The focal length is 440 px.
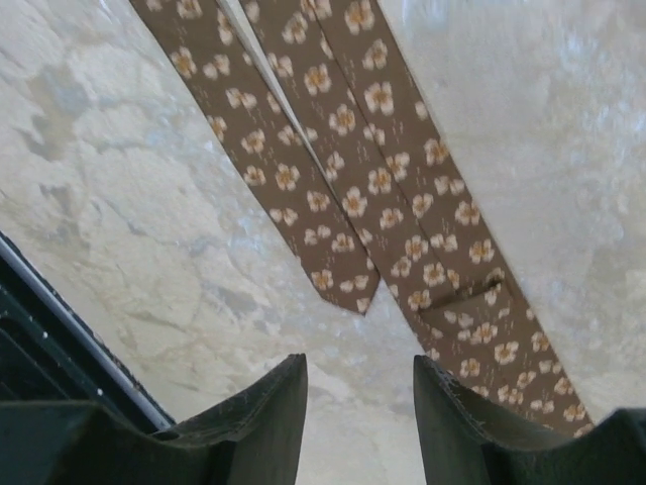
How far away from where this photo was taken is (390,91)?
7.00 inches

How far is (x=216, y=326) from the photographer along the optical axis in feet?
0.826

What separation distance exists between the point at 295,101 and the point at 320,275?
0.274 ft

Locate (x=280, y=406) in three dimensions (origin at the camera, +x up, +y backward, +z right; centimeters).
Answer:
(-3.6, -9.7, -0.9)

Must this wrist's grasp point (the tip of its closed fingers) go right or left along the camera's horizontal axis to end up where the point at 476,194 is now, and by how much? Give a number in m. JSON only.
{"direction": "right", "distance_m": 0.057}

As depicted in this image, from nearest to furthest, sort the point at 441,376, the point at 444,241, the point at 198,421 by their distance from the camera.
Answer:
the point at 198,421 → the point at 441,376 → the point at 444,241

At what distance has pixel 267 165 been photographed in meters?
0.203

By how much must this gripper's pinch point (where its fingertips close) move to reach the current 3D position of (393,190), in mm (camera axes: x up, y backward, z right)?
(61, -48, 20)

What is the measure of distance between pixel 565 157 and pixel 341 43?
0.104 m

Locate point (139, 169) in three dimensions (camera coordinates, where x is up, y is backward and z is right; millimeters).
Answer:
(35, -220, -88)

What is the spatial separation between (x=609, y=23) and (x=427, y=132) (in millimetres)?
77

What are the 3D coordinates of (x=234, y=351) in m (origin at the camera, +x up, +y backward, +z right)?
(-0.062, -0.257, -0.050)

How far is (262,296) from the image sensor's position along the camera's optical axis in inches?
9.32

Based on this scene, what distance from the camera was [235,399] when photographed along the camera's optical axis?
9.8cm

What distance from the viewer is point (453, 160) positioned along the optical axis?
18.7cm

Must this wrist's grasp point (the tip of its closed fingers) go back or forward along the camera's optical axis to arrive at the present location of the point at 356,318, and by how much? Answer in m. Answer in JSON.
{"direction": "forward", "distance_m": 0.085}

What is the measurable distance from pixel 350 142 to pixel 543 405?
0.176 meters

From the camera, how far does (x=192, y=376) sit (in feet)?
0.891

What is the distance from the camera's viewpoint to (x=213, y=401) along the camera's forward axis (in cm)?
27.7

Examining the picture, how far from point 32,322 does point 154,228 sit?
0.110 metres

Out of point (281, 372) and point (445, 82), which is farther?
point (445, 82)

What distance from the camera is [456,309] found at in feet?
0.693

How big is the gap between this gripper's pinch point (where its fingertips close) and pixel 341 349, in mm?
98

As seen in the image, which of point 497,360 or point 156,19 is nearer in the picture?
point 156,19

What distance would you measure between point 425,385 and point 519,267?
0.384 feet

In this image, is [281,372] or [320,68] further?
[320,68]

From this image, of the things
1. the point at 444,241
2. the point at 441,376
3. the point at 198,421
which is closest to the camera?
the point at 198,421
